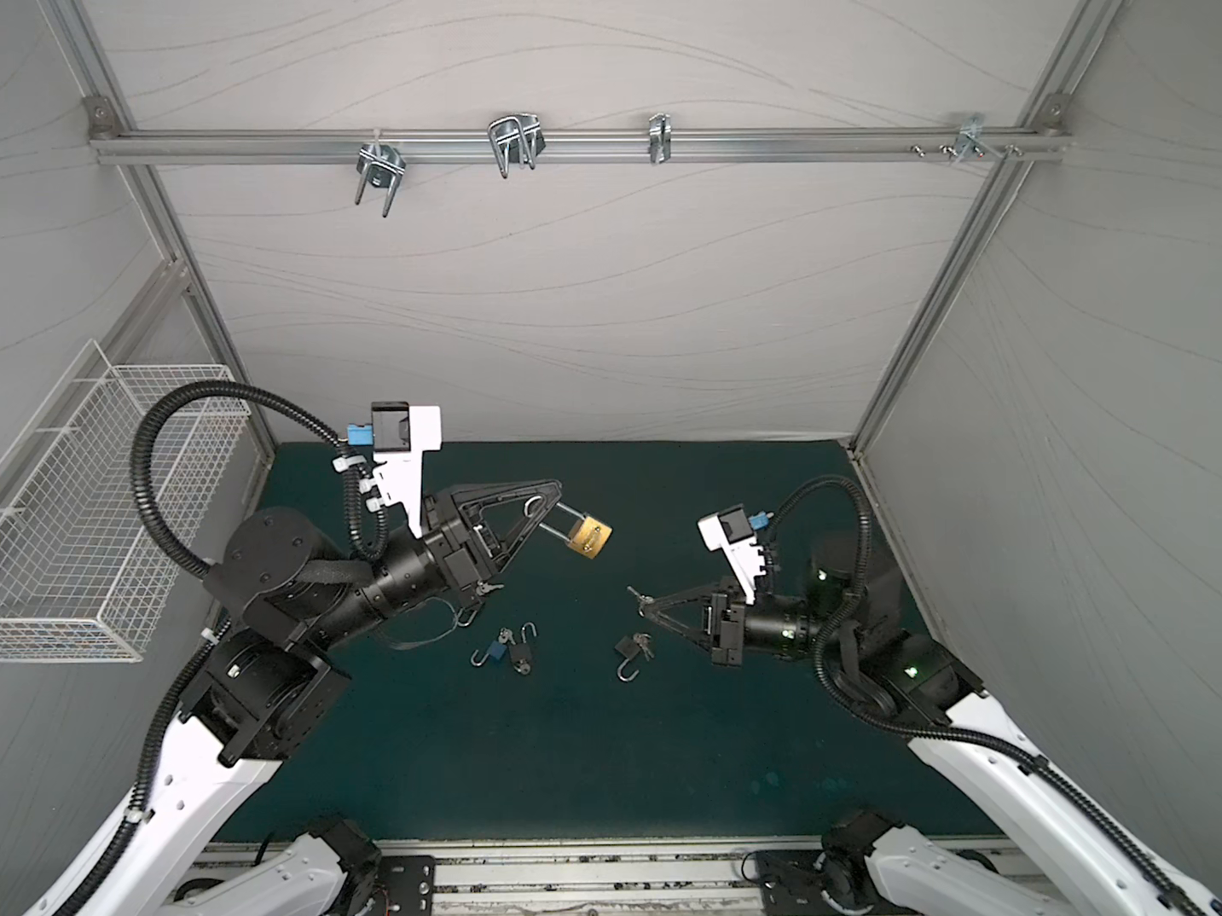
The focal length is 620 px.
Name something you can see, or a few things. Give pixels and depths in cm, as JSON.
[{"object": "aluminium base rail", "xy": [645, 886], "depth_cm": 77.0}, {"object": "dark padlock", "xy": [522, 663], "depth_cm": 94.2}]
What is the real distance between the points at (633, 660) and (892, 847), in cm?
39.7
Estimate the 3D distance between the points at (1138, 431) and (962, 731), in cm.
50.0
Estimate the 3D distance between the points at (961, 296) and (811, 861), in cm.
87.2
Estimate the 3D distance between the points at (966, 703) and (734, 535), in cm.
22.5
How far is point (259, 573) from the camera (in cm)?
36.6
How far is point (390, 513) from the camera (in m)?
0.443
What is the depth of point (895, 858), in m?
0.620
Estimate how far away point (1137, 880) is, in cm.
41.4
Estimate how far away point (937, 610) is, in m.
1.065
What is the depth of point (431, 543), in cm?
40.8
